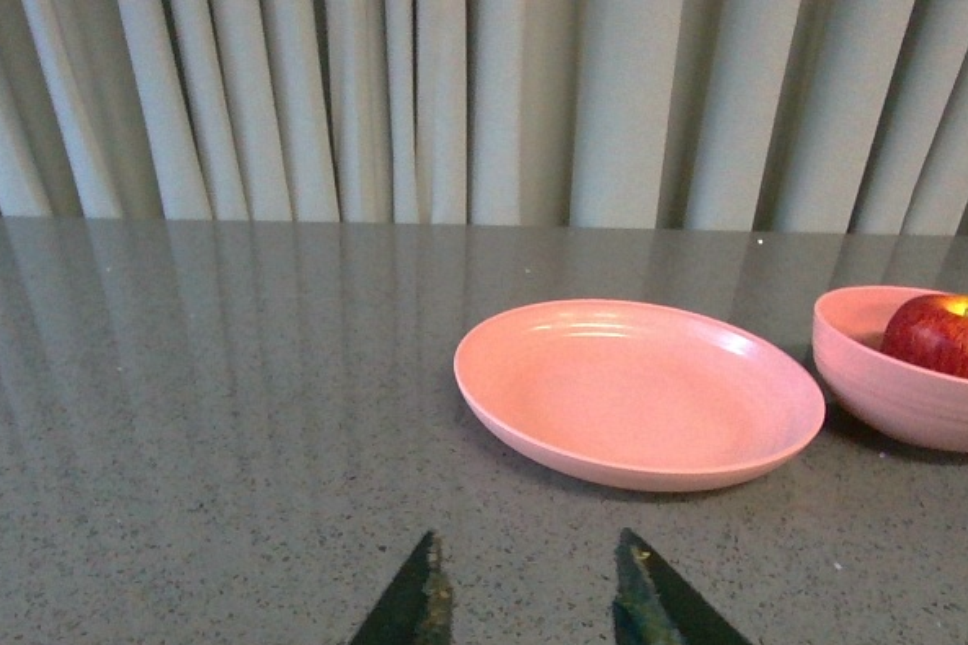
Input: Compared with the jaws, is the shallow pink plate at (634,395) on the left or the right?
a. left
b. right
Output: b
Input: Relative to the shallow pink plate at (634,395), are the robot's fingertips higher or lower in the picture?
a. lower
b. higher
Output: a
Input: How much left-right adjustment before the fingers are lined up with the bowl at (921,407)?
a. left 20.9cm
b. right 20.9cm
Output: b
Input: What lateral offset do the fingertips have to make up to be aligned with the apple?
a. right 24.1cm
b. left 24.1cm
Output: a
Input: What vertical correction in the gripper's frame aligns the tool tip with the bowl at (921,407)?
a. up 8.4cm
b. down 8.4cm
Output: b
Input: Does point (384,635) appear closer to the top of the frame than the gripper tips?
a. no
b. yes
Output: a
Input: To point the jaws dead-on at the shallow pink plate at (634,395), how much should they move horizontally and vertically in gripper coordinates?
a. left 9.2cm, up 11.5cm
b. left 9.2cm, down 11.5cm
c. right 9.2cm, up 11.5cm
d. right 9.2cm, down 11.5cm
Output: d
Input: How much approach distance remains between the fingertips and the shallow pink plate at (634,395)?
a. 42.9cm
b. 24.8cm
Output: b
